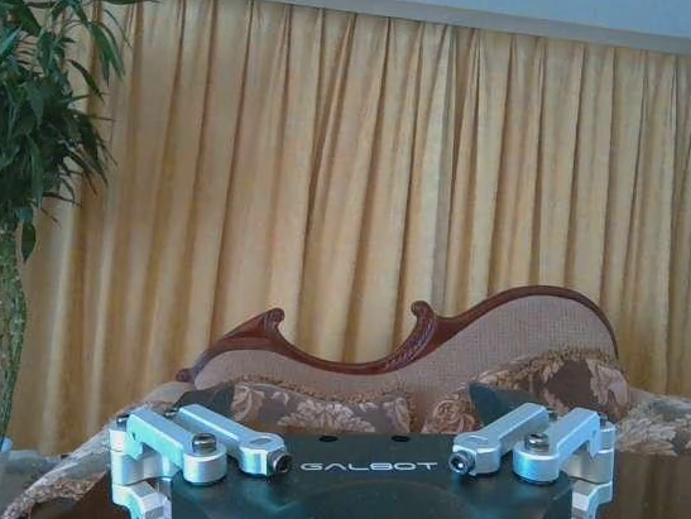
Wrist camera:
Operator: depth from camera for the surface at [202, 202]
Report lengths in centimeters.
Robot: 239 centimeters
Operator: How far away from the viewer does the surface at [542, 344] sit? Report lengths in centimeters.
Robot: 188 centimeters
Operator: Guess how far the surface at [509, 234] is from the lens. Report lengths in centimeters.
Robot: 258 centimeters
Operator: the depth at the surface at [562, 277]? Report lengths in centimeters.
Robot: 258 centimeters
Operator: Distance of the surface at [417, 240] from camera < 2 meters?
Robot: Nope
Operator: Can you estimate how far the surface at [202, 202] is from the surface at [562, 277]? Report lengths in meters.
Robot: 1.85 meters
